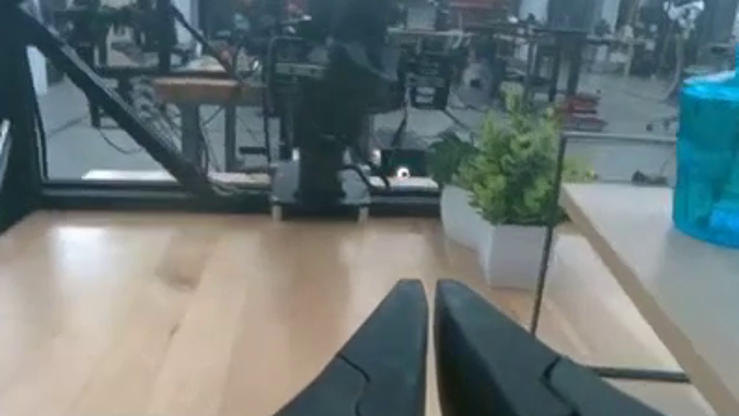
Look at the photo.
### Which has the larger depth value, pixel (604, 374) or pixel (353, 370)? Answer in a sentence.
My answer is pixel (604, 374).

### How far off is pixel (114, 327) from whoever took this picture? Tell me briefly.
Somewhere near 47.9 cm.

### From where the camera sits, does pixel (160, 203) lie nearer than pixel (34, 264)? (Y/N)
N

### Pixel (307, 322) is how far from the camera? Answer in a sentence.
It's 50.3 cm away.

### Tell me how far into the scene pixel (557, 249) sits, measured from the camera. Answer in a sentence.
Pixel (557, 249) sits about 68.0 cm away.

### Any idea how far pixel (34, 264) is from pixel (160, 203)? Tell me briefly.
Estimated: 18.4 cm.

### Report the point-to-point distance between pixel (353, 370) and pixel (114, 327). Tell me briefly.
About 46.2 cm apart.

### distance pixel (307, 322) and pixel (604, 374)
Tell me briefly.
23.6 cm or so.

